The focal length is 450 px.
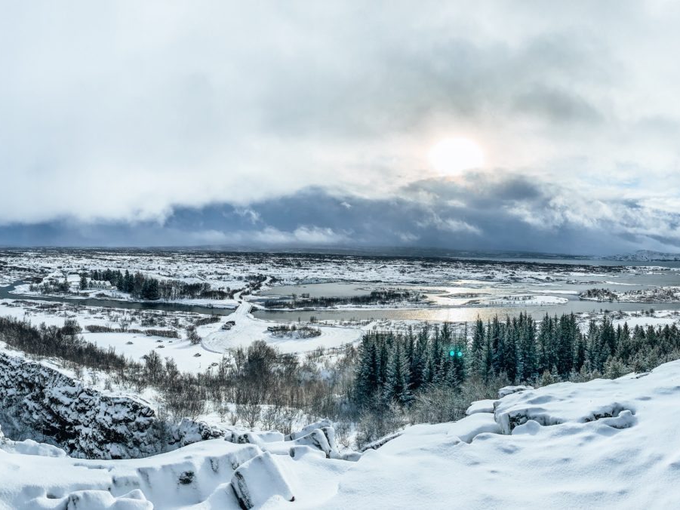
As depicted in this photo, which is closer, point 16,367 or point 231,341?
point 16,367

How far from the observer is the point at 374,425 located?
29794 millimetres

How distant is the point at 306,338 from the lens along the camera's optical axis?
66152 millimetres

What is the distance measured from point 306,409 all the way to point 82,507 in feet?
85.4

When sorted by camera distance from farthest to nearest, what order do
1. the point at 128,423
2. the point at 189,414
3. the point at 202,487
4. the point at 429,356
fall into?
the point at 429,356, the point at 189,414, the point at 128,423, the point at 202,487

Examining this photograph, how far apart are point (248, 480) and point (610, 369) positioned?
29.4 m

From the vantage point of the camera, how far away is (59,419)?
23.3 meters

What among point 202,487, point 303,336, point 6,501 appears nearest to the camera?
point 6,501

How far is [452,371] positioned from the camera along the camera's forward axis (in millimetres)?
41412

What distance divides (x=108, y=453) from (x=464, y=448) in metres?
17.3

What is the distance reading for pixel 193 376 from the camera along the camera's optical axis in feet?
142

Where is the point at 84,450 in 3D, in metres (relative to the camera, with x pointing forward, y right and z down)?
(21.72, -12.94, 9.89)

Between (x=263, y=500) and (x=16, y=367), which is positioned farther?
(x=16, y=367)

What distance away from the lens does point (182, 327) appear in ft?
235

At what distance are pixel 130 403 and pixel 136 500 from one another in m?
12.6

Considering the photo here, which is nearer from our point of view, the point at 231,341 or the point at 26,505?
the point at 26,505

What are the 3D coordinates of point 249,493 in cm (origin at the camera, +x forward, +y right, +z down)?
(1114, -230, 596)

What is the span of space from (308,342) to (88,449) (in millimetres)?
43514

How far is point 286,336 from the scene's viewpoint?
66.6 m

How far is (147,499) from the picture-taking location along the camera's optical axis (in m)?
11.8

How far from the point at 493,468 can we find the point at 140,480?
9.47m

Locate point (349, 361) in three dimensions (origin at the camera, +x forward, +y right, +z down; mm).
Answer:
(52113, 786, 12295)

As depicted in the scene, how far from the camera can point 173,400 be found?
28.7 m
